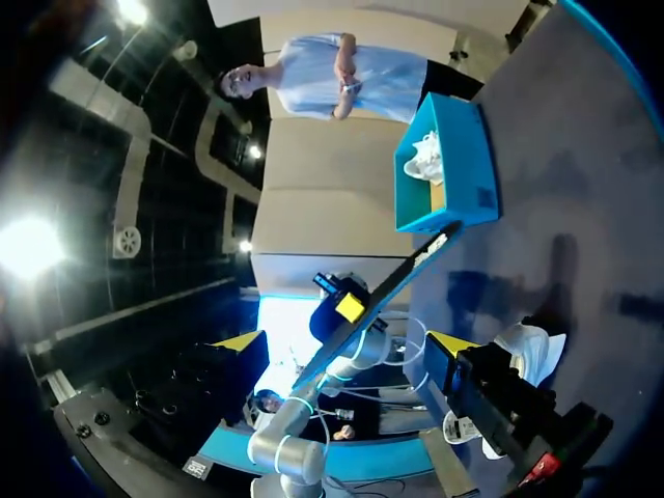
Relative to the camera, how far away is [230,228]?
428.6 centimetres

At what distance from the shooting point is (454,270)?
0.580 metres

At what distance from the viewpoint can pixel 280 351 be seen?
5.839ft

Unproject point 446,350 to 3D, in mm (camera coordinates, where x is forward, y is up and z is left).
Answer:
(85, -43, -45)

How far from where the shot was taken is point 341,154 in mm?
2029

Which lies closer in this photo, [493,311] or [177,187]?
[493,311]

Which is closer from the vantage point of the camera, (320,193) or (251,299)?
(320,193)

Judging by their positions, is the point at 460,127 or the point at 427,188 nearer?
the point at 460,127

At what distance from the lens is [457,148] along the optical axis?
373 millimetres

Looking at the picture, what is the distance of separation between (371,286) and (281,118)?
203.1cm

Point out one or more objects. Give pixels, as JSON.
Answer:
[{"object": "insole", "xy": [432, 248]}]

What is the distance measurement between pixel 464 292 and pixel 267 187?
2.066 m

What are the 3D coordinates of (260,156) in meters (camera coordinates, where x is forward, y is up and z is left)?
(4.219, 2.196, 1.902)

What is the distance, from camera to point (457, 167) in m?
0.372

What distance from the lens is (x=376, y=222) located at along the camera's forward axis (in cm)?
197.0

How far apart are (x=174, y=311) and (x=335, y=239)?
3.159 meters

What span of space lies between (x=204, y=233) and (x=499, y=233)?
439.4 centimetres

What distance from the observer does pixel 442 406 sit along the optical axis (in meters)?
0.525
